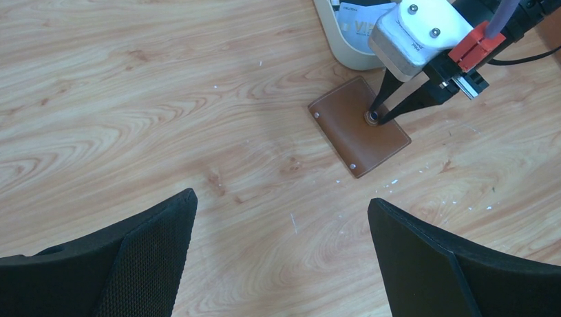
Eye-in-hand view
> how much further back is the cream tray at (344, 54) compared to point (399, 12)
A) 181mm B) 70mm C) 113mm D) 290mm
A) 181mm
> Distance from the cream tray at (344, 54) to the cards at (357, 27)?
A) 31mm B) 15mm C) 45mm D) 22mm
C) 45mm
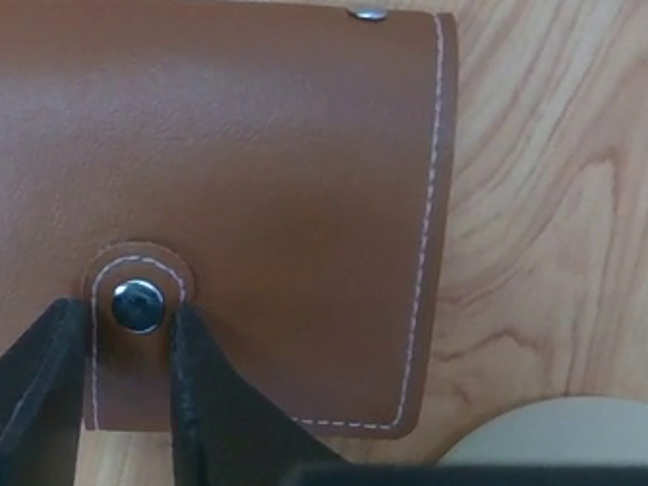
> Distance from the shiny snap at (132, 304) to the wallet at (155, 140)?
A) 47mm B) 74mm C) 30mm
C) 30mm
